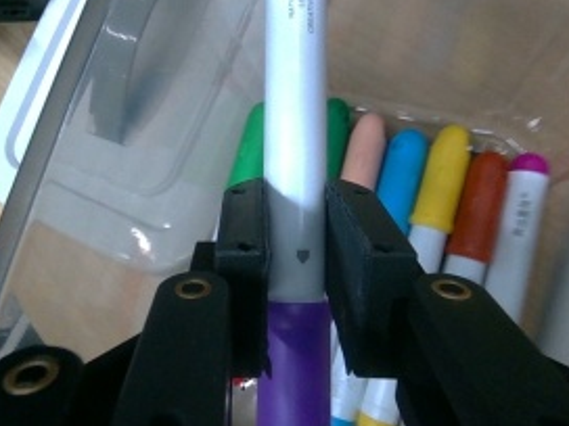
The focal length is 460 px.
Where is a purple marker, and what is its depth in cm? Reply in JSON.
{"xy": [296, 395], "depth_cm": 9.2}
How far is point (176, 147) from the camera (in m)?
0.248
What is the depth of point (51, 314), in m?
0.256
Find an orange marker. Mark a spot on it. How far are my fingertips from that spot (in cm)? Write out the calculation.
Where the fingertips would meet: pixel (286, 224), depth ≈ 11.2 cm
Orange marker: pixel (473, 234), depth ≈ 18.6 cm
Ahead = object depth - fingertip depth = 18.6 - 11.2 = 7.4 cm
Right of the fingertips ≈ 8.3 cm
Down from the fingertips ≈ 0.9 cm
Straight-line distance = √(ahead² + right² + down²) = √(7.4² + 8.3² + 0.9²) = 11.2 cm
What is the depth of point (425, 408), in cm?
6.7
